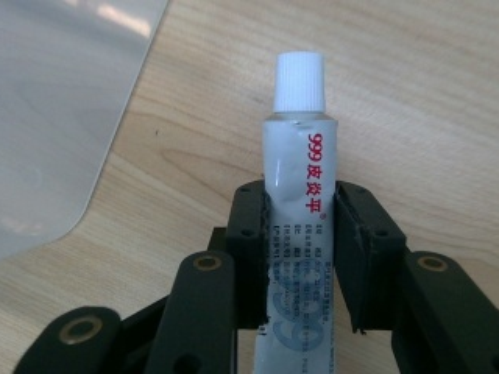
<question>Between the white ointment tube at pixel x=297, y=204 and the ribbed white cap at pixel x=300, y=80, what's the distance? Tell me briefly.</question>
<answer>3.3 cm or so.</answer>
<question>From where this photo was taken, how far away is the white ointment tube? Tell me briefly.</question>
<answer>Approximately 9.2 cm.</answer>
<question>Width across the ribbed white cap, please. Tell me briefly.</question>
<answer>Approximately 1.3 cm.</answer>
